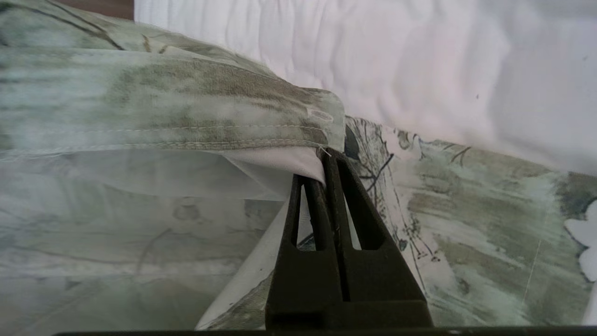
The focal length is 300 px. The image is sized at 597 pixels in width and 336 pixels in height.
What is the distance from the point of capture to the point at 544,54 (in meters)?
0.13

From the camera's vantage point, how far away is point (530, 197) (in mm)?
139

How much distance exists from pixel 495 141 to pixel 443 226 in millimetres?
57

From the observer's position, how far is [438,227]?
0.584ft

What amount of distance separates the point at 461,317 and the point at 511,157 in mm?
94

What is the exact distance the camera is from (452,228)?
172 millimetres

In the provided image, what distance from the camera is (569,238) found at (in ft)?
0.43

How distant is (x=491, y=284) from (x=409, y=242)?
0.05 m

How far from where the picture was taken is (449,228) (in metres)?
0.17

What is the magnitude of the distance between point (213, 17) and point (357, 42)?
0.785 feet

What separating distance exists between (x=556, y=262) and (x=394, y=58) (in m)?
0.13

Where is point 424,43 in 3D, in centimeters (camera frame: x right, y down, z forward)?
(7.0, -7.0, 16.7)

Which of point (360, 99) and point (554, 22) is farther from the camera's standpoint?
point (360, 99)

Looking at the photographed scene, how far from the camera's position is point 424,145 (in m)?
0.18

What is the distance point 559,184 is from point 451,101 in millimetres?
62

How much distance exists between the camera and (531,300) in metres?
0.14

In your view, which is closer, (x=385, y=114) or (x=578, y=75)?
(x=578, y=75)

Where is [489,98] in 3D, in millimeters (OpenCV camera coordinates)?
(93, -35, 146)

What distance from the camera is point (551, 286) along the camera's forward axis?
0.452 feet

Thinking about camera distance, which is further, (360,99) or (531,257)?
(360,99)

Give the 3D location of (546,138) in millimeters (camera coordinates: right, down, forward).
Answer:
(109, -14, 131)
